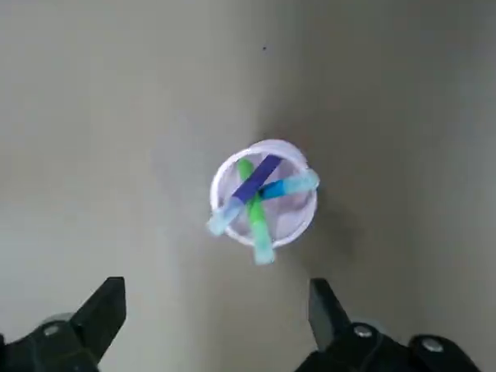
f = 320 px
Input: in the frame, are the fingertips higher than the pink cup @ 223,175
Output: No.
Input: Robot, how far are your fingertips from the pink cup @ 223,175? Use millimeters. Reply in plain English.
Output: 134 mm in a straight line.
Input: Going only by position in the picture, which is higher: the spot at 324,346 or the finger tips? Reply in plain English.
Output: The finger tips are higher in the picture.
